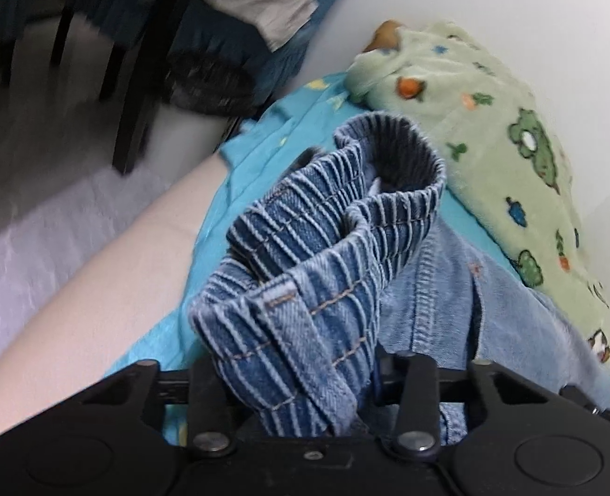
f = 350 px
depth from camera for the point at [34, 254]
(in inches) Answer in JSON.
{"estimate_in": 19.8}
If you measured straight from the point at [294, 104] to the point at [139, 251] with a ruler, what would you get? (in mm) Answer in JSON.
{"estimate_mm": 359}
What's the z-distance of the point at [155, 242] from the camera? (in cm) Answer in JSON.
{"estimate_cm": 23.2}
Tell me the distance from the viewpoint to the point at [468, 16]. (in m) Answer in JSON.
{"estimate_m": 0.827}
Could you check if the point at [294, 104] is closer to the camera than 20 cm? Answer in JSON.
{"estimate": false}
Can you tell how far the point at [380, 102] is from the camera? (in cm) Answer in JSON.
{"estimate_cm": 54.4}
